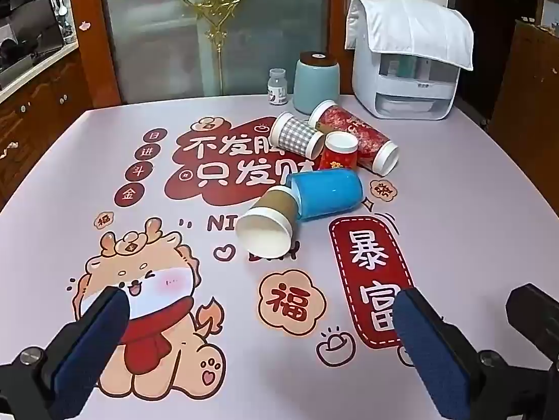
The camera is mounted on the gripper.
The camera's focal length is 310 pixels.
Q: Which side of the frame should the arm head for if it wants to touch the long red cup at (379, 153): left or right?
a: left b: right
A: b
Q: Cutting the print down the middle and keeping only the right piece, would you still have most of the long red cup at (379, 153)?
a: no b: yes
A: b
